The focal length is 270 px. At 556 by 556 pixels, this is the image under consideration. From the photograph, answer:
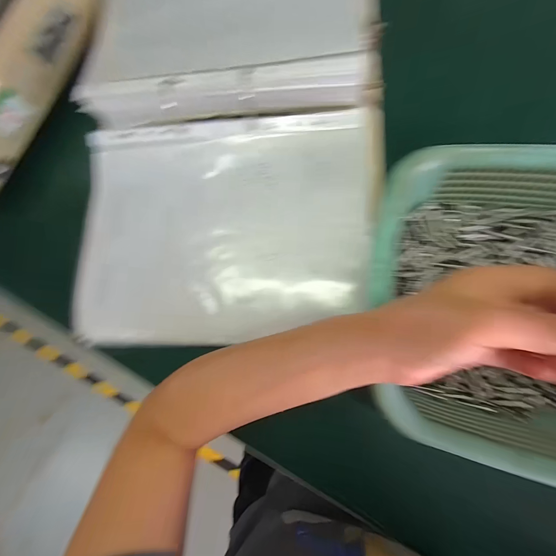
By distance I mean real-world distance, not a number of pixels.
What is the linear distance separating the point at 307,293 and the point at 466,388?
0.527 feet

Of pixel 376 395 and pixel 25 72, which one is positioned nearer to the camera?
pixel 376 395

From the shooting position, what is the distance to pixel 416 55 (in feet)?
1.492

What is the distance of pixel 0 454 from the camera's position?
3.738ft

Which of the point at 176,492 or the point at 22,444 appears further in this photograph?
the point at 22,444

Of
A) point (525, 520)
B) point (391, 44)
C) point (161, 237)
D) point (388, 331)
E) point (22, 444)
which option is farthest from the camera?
point (22, 444)

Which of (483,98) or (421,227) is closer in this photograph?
(421,227)

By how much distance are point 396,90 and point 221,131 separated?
15.21 inches

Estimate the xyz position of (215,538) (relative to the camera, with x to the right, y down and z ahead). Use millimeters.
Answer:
(-85, 355, 363)

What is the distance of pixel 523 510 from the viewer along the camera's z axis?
0.336m

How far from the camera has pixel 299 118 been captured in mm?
283

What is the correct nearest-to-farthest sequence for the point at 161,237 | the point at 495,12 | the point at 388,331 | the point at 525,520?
1. the point at 388,331
2. the point at 161,237
3. the point at 525,520
4. the point at 495,12

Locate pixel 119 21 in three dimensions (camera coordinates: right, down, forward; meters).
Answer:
(-0.191, -0.310, 0.322)

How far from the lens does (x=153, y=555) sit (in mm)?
173

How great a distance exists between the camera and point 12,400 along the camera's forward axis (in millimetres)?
1474

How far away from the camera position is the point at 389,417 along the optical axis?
0.184 m

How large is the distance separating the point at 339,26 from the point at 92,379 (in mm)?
1319

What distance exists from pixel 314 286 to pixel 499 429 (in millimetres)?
180

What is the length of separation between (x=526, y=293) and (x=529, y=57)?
1.408ft

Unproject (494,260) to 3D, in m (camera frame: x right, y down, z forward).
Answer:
(0.195, -0.016, 0.240)

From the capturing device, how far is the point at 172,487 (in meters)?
0.194

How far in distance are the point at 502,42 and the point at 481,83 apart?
49 mm

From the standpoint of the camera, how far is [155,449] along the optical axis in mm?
195
